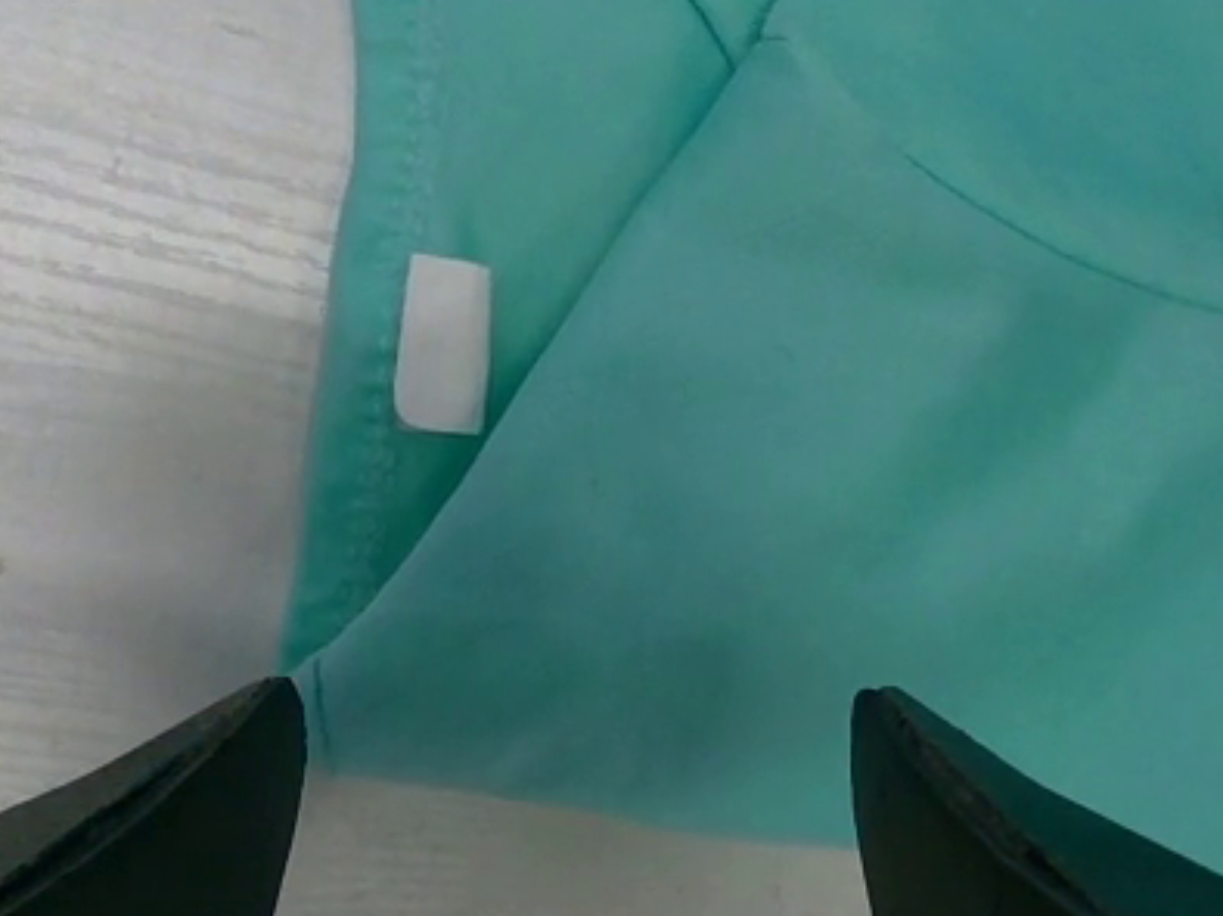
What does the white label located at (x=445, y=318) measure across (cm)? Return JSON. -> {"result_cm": 1.4}
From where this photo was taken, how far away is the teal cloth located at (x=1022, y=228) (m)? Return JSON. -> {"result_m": 0.211}
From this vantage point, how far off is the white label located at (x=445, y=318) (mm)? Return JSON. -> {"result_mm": 192}
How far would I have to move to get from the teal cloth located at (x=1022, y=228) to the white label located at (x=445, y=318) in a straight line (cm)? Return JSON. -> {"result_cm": 10.1}
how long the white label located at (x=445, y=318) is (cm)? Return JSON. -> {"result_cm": 2.7}
